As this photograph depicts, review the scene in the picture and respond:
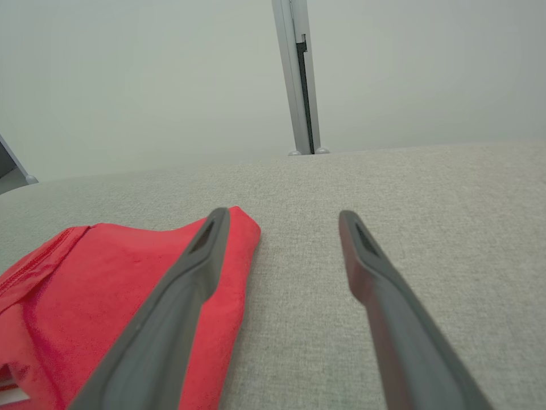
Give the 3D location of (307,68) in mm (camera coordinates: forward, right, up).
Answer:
(600, 76, 301)

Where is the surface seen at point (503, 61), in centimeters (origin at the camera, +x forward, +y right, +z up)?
(50.0, 45.0, 28.2)

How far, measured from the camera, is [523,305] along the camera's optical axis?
16.0cm

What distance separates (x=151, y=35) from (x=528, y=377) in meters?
0.800

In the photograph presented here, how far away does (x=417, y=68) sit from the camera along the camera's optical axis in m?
0.547

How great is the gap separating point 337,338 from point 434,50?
594 millimetres

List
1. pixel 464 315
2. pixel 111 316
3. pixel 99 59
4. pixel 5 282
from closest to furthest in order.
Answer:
pixel 464 315, pixel 111 316, pixel 5 282, pixel 99 59

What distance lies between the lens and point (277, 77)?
2.033 feet

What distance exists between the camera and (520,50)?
0.483 m

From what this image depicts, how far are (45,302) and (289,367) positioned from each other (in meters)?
0.179

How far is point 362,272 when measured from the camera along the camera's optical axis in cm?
8.1

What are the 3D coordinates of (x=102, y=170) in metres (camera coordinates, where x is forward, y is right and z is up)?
(0.903, -0.543, 0.111)

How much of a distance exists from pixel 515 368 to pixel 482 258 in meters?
0.078

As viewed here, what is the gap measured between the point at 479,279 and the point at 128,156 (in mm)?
902

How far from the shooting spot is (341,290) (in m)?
0.196

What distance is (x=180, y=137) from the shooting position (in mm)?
768

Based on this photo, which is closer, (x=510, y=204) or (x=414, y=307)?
(x=414, y=307)

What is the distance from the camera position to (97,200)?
0.408 m

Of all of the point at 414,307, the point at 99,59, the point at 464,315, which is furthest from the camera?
the point at 99,59

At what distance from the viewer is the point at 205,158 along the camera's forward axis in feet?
2.580

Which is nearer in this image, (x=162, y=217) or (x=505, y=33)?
(x=162, y=217)

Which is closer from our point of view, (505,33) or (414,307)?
(414,307)

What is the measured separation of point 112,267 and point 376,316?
7.98 inches
